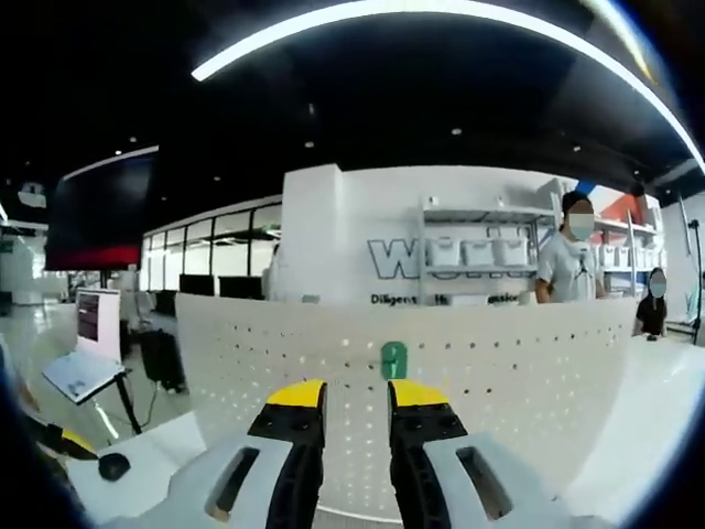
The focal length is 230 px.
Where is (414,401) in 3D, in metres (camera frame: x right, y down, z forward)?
(0.023, 0.052, 0.082)

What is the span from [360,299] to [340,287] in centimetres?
27.6

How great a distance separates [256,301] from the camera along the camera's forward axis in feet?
0.87

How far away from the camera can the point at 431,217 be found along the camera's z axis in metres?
2.23

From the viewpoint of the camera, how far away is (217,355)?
28.6 centimetres

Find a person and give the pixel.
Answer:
[573,270]

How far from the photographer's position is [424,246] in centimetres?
201.0

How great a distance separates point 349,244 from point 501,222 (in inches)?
72.91

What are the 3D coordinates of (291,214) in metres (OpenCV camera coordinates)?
(-0.815, -0.736, 2.774)

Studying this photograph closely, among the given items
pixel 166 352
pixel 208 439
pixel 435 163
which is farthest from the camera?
pixel 435 163

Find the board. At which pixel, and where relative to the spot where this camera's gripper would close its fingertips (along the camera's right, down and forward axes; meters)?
(463,375), offset (0.096, 0.048, 0.074)

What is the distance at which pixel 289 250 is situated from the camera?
9.015 ft

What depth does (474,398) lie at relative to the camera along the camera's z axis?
197 millimetres

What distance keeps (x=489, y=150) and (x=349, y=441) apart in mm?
2939

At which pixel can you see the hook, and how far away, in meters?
(393, 359), 0.220 meters

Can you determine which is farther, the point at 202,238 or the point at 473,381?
the point at 202,238

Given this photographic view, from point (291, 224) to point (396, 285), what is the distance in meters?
1.47

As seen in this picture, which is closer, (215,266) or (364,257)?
(364,257)

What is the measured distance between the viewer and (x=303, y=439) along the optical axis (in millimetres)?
58

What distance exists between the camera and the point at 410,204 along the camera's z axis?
8.715 ft
